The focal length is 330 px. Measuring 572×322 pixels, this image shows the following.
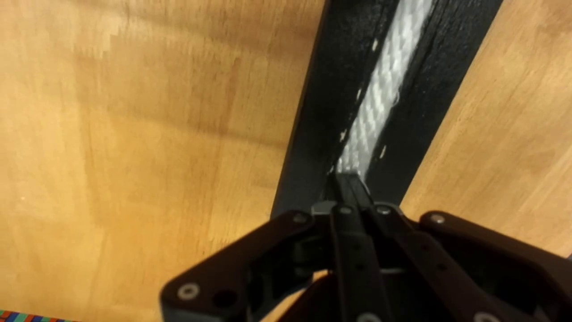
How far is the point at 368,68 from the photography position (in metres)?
0.141

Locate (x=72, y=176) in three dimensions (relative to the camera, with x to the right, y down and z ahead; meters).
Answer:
(-0.158, 0.010, 0.241)

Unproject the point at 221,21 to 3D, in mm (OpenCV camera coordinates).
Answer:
(-37, -80, 186)

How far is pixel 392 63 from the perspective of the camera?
14.0 cm

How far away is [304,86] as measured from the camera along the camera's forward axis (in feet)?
0.494

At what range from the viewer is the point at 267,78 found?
203 mm

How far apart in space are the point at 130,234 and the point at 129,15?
17.0 cm

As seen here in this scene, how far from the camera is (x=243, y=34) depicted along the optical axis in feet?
0.622

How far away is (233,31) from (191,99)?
0.050 m

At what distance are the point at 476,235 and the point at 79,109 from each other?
232mm

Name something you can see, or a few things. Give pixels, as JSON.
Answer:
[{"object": "white string", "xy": [379, 90]}]

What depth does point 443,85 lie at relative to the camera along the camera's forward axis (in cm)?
14.5

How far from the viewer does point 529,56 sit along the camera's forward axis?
195 mm

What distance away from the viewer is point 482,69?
7.86 inches

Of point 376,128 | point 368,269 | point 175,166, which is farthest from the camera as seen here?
point 175,166

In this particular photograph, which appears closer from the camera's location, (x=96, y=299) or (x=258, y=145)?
(x=258, y=145)

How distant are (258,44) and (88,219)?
7.66 inches

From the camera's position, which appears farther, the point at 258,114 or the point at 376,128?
the point at 258,114
